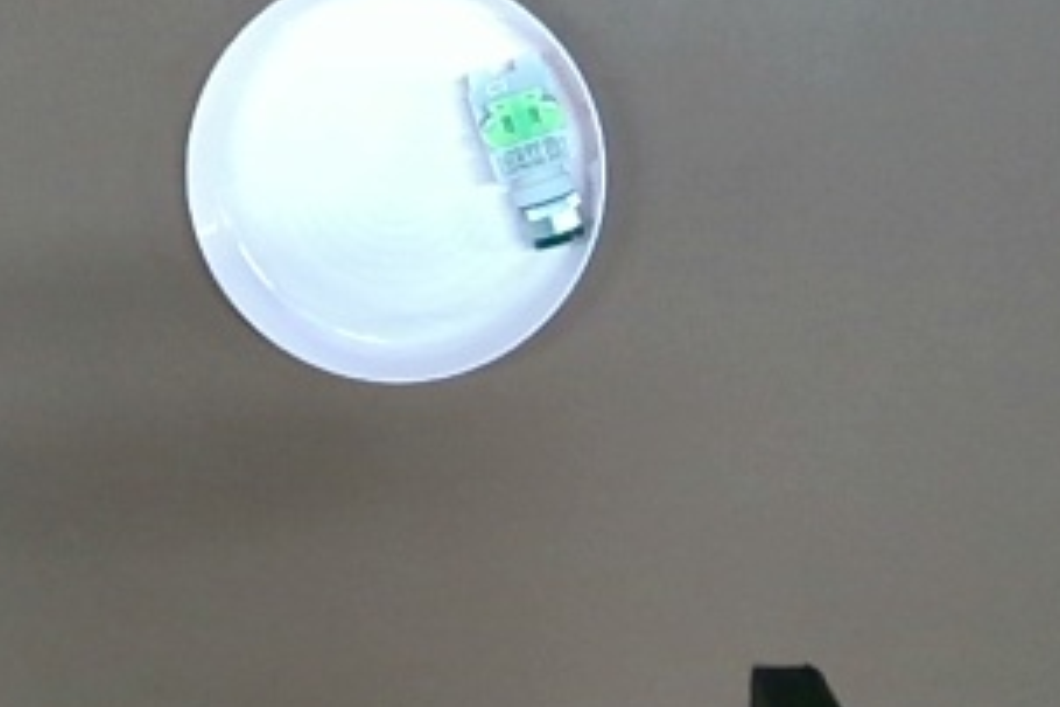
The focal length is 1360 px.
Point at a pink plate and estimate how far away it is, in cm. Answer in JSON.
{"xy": [369, 197], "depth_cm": 60.8}
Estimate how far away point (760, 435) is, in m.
0.619
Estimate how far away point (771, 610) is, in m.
0.628
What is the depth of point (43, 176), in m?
0.618
